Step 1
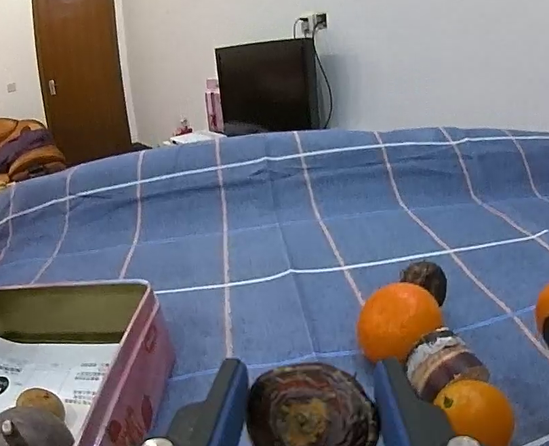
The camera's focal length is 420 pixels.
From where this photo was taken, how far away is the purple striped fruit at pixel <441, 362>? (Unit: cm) 16.9 cm
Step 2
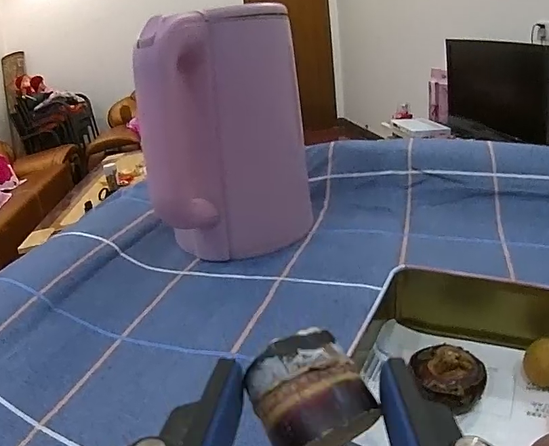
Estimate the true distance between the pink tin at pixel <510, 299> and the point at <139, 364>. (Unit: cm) 22.8 cm
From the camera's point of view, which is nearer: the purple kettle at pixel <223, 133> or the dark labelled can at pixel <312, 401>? the dark labelled can
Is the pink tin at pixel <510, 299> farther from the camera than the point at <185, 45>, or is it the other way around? the point at <185, 45>
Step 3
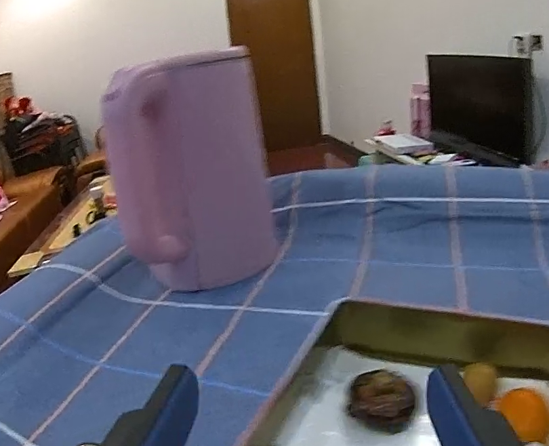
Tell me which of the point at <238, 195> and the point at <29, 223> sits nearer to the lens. the point at <238, 195>
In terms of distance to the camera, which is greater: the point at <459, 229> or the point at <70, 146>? the point at <70, 146>
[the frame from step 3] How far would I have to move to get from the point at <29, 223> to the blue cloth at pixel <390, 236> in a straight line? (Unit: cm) 258.7 cm
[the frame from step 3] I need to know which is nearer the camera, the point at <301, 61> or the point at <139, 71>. the point at <139, 71>
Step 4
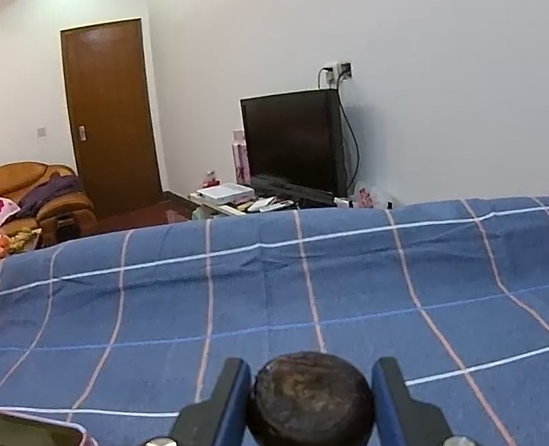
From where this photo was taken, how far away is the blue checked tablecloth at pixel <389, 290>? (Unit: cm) 35.5 cm
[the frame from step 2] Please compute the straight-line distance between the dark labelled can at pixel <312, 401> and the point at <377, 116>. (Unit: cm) 368.9 cm
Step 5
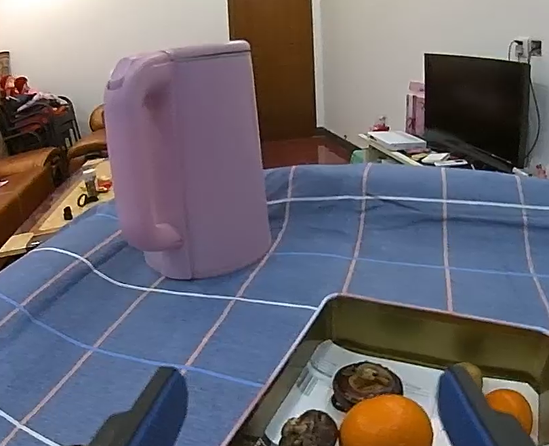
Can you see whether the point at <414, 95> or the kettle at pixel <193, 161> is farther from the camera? the point at <414, 95>
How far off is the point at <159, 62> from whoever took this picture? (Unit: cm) 30.4 cm
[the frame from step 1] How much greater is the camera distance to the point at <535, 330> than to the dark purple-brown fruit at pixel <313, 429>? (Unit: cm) 11.5 cm
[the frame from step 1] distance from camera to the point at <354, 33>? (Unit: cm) 151.3 cm
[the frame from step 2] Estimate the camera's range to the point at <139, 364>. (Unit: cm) 24.2 cm
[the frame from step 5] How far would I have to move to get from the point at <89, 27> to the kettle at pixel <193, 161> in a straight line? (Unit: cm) 422.9 cm
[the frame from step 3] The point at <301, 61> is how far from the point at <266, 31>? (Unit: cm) 49.6 cm
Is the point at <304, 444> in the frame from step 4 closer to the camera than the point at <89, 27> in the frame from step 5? yes
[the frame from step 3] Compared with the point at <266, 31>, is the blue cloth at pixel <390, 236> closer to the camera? yes
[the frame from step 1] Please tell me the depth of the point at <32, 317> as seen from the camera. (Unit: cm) 24.6 cm
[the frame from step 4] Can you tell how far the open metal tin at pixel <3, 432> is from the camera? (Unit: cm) 18.8 cm
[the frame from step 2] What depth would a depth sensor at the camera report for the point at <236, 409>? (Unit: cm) 10.2 cm
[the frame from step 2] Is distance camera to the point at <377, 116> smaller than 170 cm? no
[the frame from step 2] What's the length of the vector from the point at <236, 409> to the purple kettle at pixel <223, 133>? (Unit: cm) 25.4 cm
